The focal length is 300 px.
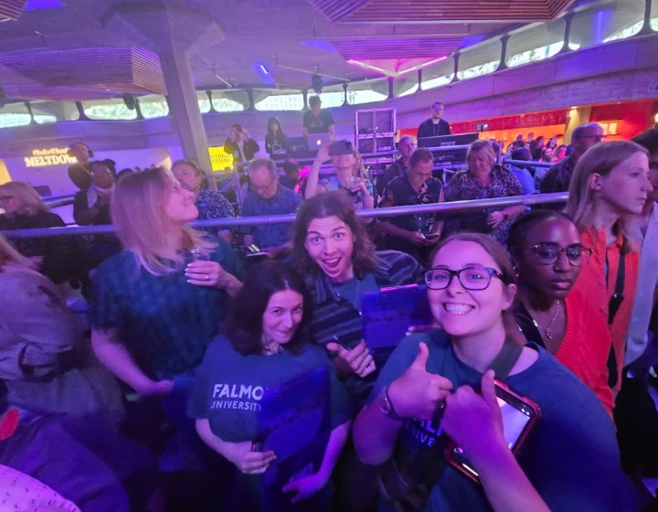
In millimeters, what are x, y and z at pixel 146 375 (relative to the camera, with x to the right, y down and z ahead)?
(-875, 572, 1460)

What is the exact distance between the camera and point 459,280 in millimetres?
926

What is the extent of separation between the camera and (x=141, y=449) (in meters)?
1.16

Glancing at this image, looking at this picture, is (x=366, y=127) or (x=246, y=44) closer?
(x=366, y=127)

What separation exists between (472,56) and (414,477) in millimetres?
15324

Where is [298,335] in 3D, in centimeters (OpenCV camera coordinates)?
(-13, 33, 128)

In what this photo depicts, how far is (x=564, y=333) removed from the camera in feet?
4.05

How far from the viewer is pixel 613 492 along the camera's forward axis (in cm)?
68

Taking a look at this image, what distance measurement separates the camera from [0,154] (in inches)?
554

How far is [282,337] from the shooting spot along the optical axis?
1.23 meters

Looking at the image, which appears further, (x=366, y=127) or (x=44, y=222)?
(x=366, y=127)

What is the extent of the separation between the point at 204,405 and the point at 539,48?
44.7ft

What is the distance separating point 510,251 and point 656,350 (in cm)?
106

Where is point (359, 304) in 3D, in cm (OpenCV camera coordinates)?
(14, 22, 142)

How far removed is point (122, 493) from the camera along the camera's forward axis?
0.91 m

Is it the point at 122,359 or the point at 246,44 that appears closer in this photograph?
the point at 122,359

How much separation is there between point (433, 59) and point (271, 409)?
50.5 feet

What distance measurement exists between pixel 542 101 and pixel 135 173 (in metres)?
12.2

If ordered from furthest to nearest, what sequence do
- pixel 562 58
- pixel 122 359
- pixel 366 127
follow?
pixel 562 58 → pixel 366 127 → pixel 122 359

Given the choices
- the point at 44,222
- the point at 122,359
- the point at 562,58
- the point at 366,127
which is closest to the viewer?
the point at 122,359

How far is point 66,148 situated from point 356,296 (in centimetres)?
1934

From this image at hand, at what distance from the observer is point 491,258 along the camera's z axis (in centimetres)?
93

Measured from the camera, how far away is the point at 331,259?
1.44 meters
